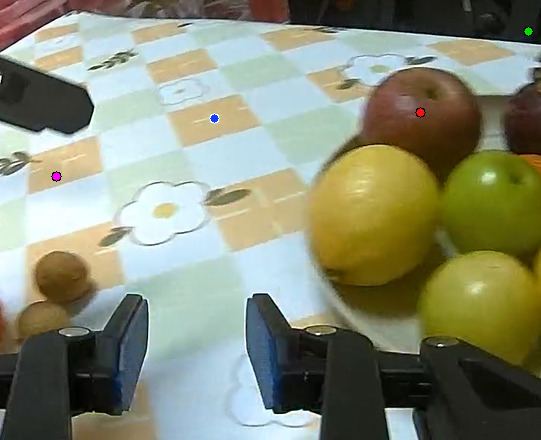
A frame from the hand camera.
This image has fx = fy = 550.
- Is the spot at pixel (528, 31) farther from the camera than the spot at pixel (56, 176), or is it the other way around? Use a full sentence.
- Looking at the spot at pixel (528, 31) and the spot at pixel (56, 176), the one further back is the spot at pixel (528, 31).
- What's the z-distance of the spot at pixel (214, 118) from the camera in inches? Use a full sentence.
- Looking through the camera, the spot at pixel (214, 118) is about 14.9in away.
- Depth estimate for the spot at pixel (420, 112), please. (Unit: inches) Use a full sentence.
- From where the picture was taken, the spot at pixel (420, 112) is about 9.6in away.
